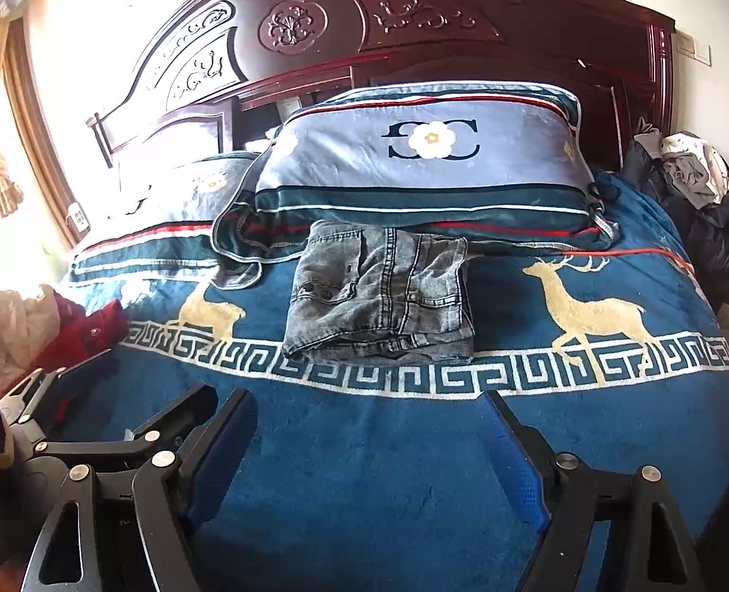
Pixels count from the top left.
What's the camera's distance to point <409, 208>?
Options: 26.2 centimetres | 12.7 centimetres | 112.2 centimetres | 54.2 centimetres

54.2 centimetres

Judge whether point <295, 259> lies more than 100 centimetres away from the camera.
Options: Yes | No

No

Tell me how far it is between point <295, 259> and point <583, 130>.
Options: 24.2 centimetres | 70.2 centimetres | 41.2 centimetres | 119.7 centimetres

70.2 centimetres

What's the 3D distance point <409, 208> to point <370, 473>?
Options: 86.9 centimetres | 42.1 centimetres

42.1 centimetres

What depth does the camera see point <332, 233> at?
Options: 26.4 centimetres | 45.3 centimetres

45.3 centimetres

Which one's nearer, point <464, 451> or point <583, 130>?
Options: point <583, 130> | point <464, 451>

point <464, 451>

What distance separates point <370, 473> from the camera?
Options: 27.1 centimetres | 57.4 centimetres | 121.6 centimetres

27.1 centimetres

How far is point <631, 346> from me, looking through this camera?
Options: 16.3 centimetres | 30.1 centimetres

30.1 centimetres

